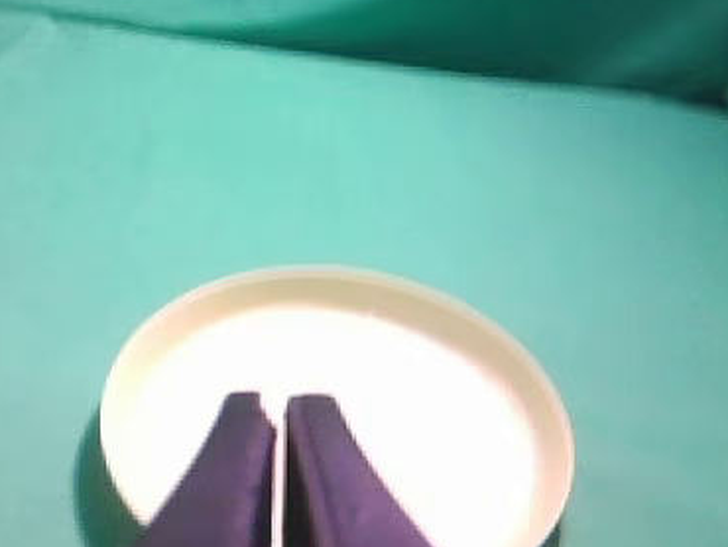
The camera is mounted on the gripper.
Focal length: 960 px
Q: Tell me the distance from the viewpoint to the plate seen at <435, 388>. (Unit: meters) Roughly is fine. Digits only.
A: 0.44
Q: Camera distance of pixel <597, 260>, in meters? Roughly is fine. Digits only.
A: 0.54
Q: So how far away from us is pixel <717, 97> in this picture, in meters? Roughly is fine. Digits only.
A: 0.73
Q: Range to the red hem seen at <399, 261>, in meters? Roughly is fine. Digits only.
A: Not found
